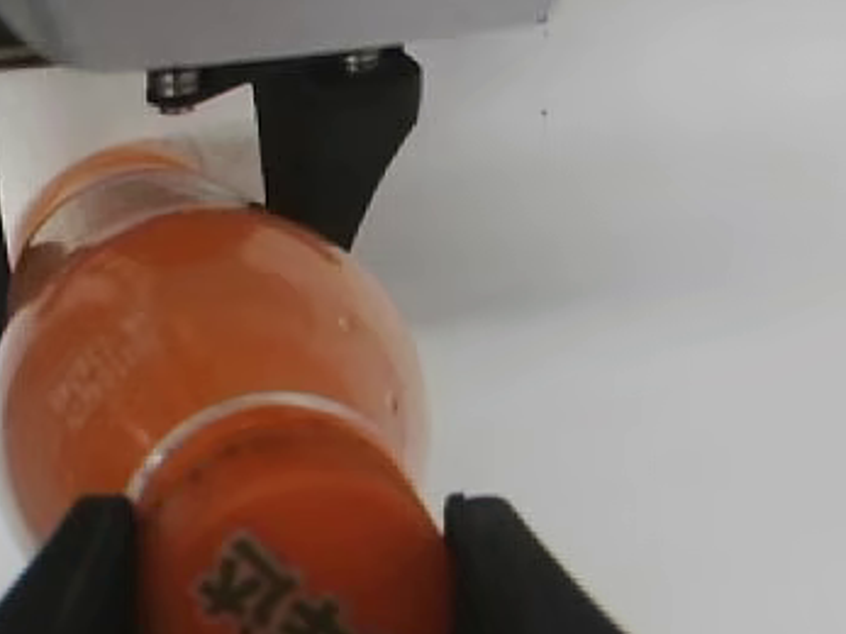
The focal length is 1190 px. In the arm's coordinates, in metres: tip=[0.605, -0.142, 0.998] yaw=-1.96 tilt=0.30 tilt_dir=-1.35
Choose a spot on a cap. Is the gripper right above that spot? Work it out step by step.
Cap: at (296, 623)
Going straight down, the gripper lands at: (293, 596)
Offset right in the image ≈ -0.003 m
Offset up in the image ≈ 0.005 m (measured parallel to the ground, though from here the point appears below the landing spot)
Image right, in the arm's axes = (cos(yaw), sin(yaw)) = (cos(-1.96), sin(-1.96)) = (-0.379, -0.925)
Image up, in the arm's axes = (-sin(yaw), cos(yaw)) = (0.925, -0.379)
Move = offset right × image right + offset up × image up = -0.003 × (-0.379, -0.925) + 0.005 × (0.925, -0.379) = (0.006, 0.001) m
Target = tip + move = (0.605, -0.142) + (0.006, 0.001) = (0.611, -0.141) m
Distance to move = √(0.006² + 0.001²) = 0.006 m
Lined up (within 0.02 m)? 0.006 < 0.02, so yes
